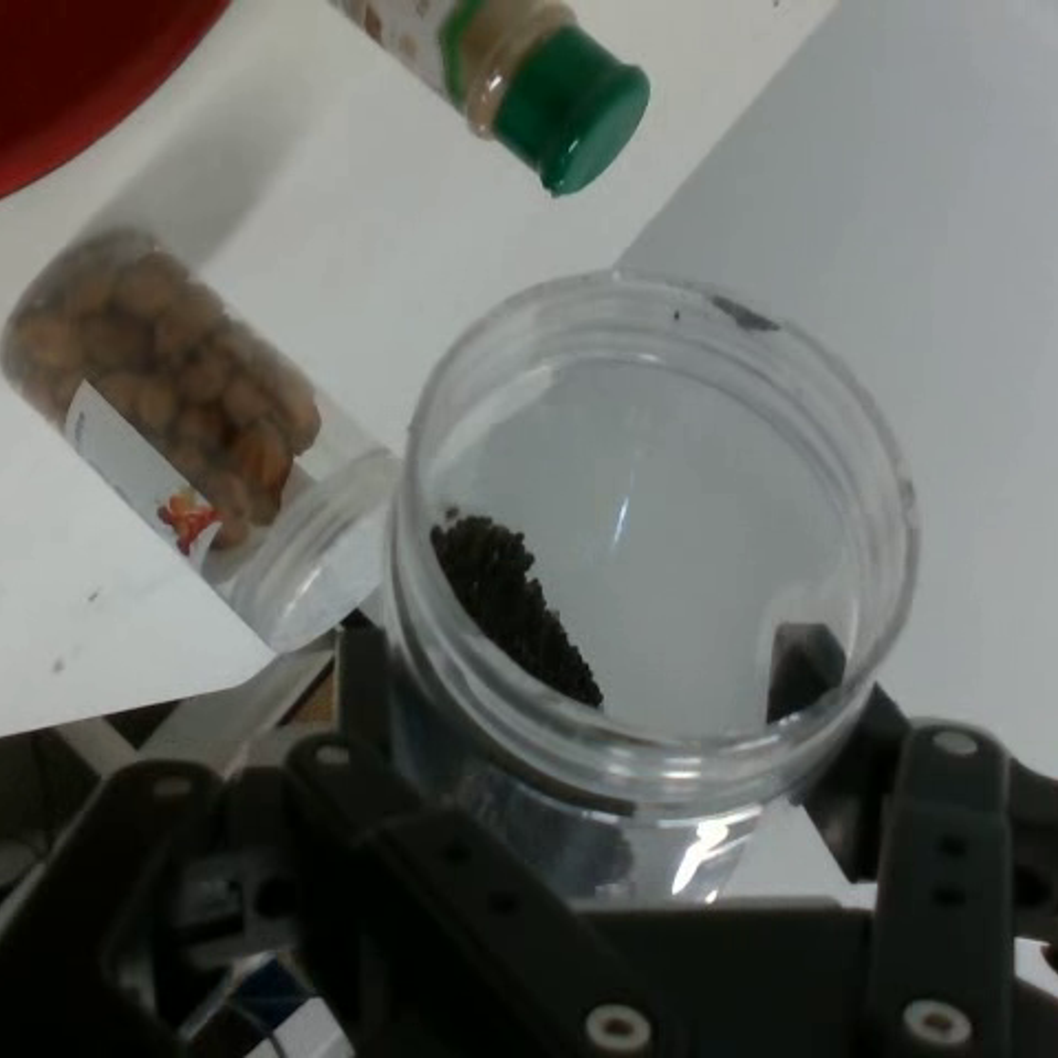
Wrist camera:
Picture a shutter sliding down over the image from the top. Which gets covered first: the round jar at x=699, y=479 or the green cap at x=571, y=109? the green cap
If objects were handed over in order from the top of the image to the bottom, which of the green cap at x=571, y=109 or the round jar would be handed over first? the green cap
Of the two upright gridlines in a rule-of-thirds overlay, which one, left or right, is more distant from the round jar? left
